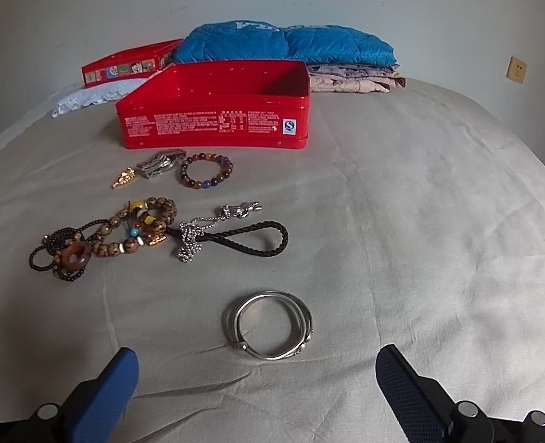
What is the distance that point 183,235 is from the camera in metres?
0.230

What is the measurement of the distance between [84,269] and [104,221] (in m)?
0.061

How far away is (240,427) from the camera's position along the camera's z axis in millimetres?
130

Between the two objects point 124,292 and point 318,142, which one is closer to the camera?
point 124,292

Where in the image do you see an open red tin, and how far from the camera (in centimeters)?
[216, 116], 33.3 centimeters

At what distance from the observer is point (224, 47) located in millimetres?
543

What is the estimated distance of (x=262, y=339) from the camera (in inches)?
6.81

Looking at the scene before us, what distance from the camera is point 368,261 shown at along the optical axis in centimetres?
22.2

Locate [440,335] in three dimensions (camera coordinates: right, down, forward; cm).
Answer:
(12.1, 7.6, 17.4)

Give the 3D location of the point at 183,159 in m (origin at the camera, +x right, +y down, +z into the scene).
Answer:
(-0.104, -0.076, 0.337)

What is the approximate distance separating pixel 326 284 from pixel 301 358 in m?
0.060

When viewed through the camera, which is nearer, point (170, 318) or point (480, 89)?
point (170, 318)

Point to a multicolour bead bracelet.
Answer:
(207, 169)

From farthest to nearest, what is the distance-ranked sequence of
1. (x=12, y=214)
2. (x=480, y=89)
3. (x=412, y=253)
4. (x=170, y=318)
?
(x=480, y=89)
(x=12, y=214)
(x=412, y=253)
(x=170, y=318)

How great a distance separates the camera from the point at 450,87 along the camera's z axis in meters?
0.789

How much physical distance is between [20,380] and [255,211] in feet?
0.793

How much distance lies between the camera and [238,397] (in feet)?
0.472

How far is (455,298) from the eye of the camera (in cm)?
19.8

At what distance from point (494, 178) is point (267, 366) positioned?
0.420m

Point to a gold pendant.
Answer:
[124, 177]

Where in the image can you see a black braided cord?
[242, 237]
